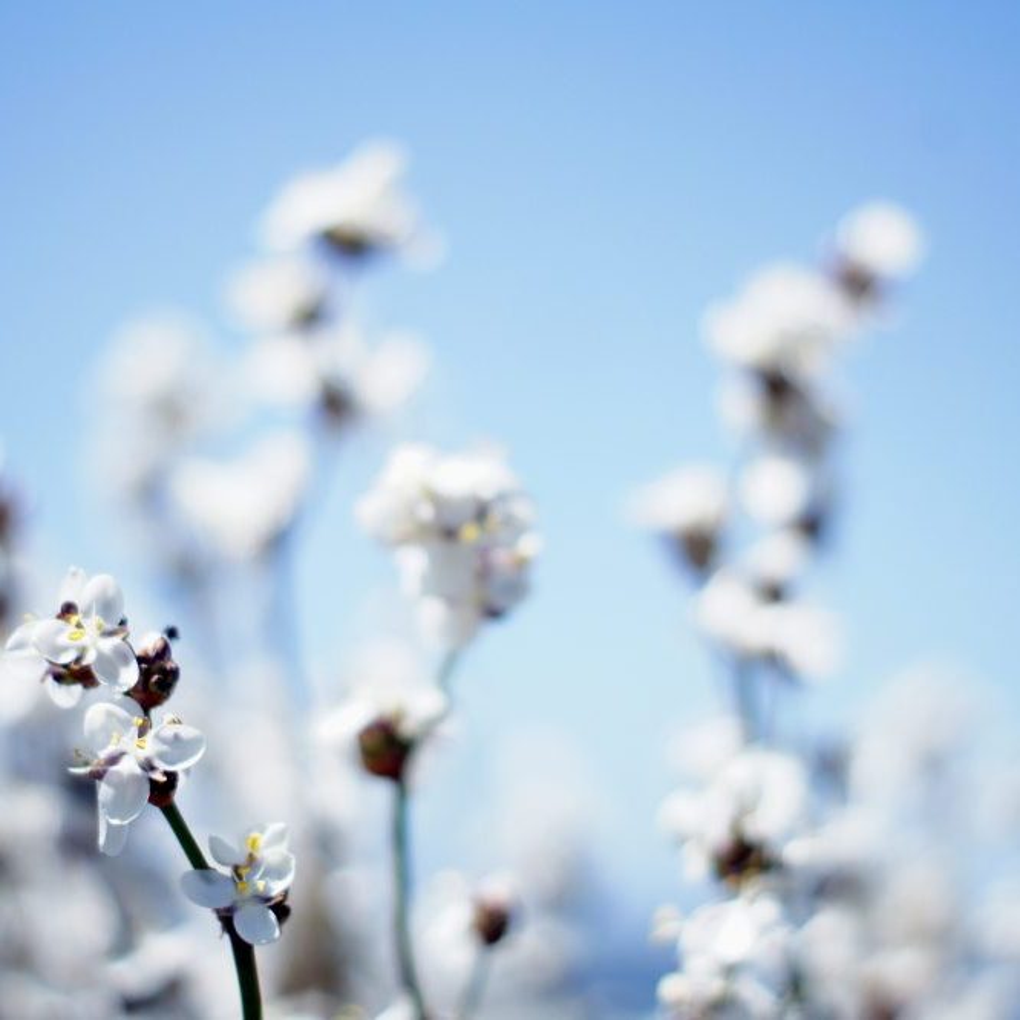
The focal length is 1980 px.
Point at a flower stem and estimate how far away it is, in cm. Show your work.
Pixel: (403, 899)
Edges: (397, 780), (415, 1019)
Span in the image = √((415 - 397)² + (1019 - 780)²) = 240 px
True span ≈ 3.0 cm
Distance from the camera = focal length × true span / span in the image = 1980 × 3.0 / 240 = 24.8 cm
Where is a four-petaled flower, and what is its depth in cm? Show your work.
Pixel: (132, 763)
Edges: (100, 849), (164, 717)
Span in the image = √((164 - 100)² + (849 - 717)²) = 147 px
True span ≈ 1.4 cm
Distance from the camera = focal length × true span / span in the image = 1980 × 1.4 / 147 = 18.9 cm
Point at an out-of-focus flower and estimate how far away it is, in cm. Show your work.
Pixel: (454, 535)
Edges: (412, 446), (492, 617)
Span in the image = √((492 - 412)² + (617 - 446)²) = 189 px
True span ≈ 2.5 cm
Distance from the camera = focal length × true span / span in the image = 1980 × 2.5 / 189 = 26.2 cm
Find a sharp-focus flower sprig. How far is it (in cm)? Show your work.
Pixel: (247, 882)
Edges: (235, 930), (264, 826)
Span in the image = √((264 - 235)² + (930 - 826)²) = 108 px
True span ≈ 1.1 cm
Distance from the camera = focal length × true span / span in the image = 1980 × 1.1 / 108 = 20.2 cm
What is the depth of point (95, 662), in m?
0.188
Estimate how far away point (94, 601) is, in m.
0.191
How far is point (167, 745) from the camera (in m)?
0.189
